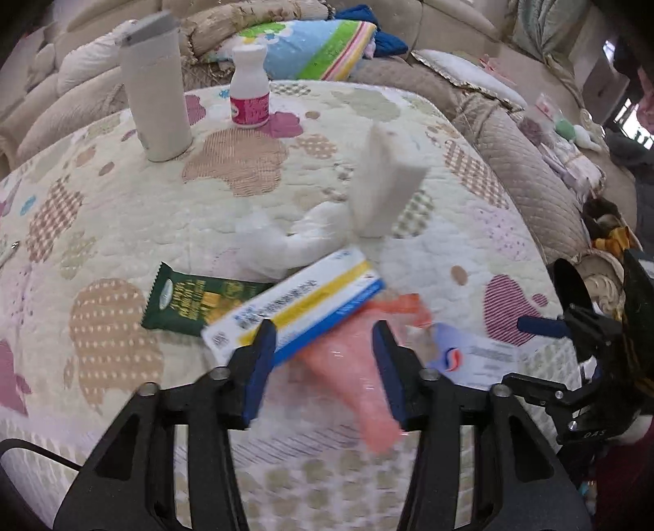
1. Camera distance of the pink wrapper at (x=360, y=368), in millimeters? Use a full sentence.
In this image, the depth of the pink wrapper at (x=360, y=368) is roughly 140 mm.
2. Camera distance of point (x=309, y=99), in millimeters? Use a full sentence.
In this image, the depth of point (x=309, y=99) is roughly 329 mm.
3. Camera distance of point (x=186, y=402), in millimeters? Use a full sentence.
In this image, the depth of point (x=186, y=402) is roughly 68 mm.
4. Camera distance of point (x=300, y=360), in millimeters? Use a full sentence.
In this image, the depth of point (x=300, y=360) is roughly 167 mm.
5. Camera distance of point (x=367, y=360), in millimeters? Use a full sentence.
In this image, the depth of point (x=367, y=360) is roughly 144 mm.
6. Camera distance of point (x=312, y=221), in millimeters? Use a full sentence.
In this image, the depth of point (x=312, y=221) is roughly 178 mm.
